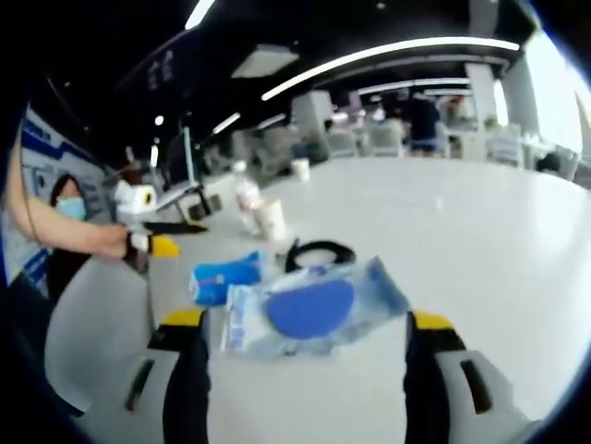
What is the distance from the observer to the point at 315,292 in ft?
0.772

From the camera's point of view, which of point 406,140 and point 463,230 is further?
point 406,140

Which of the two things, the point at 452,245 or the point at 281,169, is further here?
the point at 281,169

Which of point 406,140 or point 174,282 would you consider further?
point 406,140

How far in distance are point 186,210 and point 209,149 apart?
128.81 inches

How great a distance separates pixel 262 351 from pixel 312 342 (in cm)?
5.5

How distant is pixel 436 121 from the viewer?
184.4cm

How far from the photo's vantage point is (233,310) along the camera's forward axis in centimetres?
22.0

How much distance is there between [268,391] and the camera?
0.140 m

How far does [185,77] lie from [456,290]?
387.0 centimetres

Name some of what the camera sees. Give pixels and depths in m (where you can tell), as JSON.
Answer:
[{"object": "clear bag", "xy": [314, 310]}, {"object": "packet", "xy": [226, 276], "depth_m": 0.307}]

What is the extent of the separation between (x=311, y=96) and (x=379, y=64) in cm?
204.4

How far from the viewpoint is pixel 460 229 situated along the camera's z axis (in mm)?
283

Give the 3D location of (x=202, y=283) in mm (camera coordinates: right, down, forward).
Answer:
(-177, 100, 297)

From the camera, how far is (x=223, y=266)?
1.014ft

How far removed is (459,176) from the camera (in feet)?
1.707

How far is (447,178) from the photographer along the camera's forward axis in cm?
51.6

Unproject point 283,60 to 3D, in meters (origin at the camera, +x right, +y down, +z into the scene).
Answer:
(-0.384, -2.871, 2.505)
